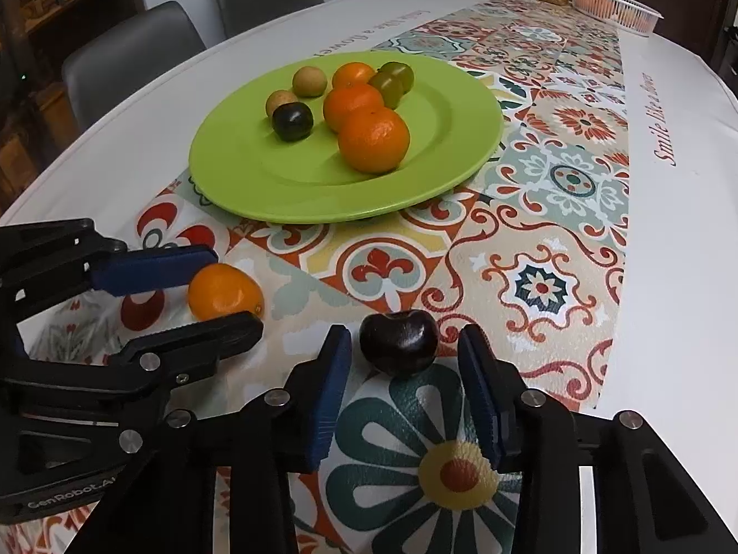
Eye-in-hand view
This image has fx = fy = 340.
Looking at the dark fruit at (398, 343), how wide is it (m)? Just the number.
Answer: 0.028
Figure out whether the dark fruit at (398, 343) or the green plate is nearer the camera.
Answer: dark fruit
